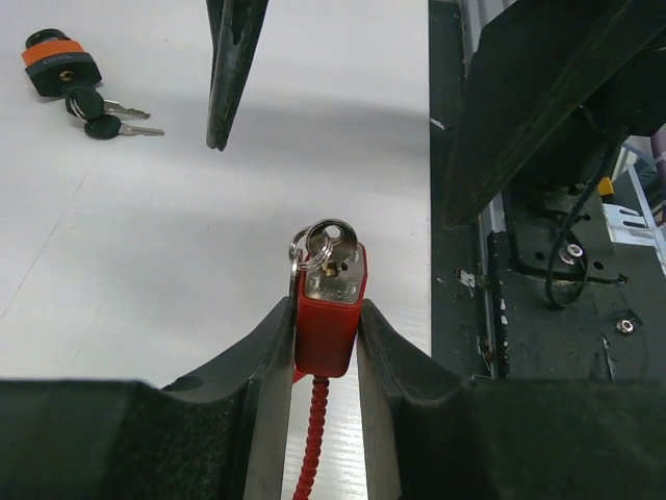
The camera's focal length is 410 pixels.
Operator: Tell me the distance from the camera to the spot at pixel (287, 56). No need to be exact.
Robot: 36 centimetres or so.
Operator: Which of the spot at pixel (132, 315) or the spot at pixel (423, 67) is the shorter distance from the camera?
Robot: The spot at pixel (132, 315) is closer.
Operator: distance camera the spot at pixel (26, 246)
No need to be exact.
Robot: Looks like 24 centimetres.
